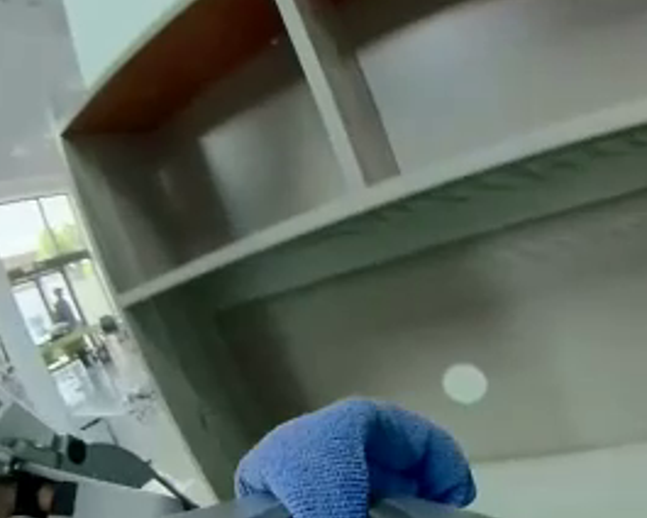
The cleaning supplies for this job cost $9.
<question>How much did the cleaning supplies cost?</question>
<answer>The cleaning supplies cost $9.</answer>
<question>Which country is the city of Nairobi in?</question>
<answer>Nairobi is in Kenya.</answer>
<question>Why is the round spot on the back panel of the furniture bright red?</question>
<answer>The round spot isn't red; it's a pale, whitish color.</answer>
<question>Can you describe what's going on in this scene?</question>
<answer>A gripper is holding a bunched-up blue cloth in front of a grayish shelving unit with empty compartments. The view is tilted, and on the left there is a bright room with large windows and some blurry background clutter.</answer>
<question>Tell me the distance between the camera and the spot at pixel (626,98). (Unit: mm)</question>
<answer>approx. 269 mm</answer>
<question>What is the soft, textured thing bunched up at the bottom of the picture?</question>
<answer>A blue cloth</answer>
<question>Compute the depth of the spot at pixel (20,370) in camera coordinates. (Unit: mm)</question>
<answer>approx. 2898 mm</answer>
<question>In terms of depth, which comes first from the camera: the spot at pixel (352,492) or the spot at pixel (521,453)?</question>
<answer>the spot at pixel (352,492)</answer>
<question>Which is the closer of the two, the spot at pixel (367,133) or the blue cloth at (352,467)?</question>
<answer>the blue cloth at (352,467)</answer>
